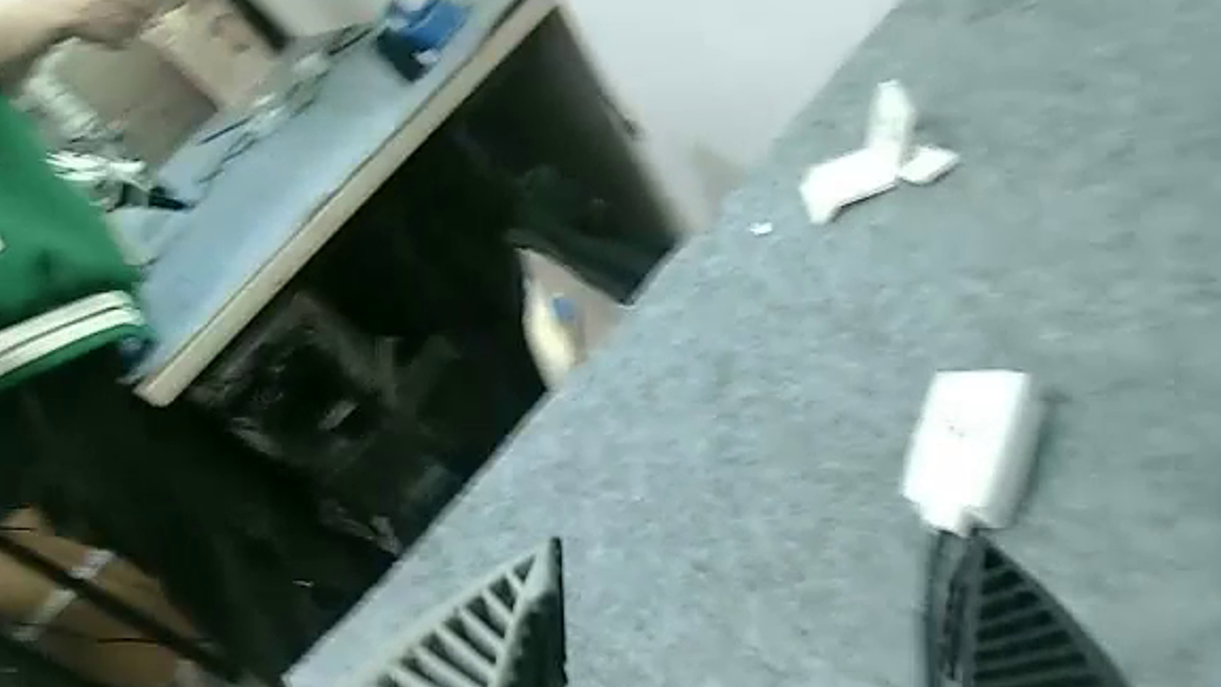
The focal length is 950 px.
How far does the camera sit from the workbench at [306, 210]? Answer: 115.4 cm.
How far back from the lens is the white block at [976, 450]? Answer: 28.7 cm.
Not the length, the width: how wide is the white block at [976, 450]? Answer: 3.8 cm.
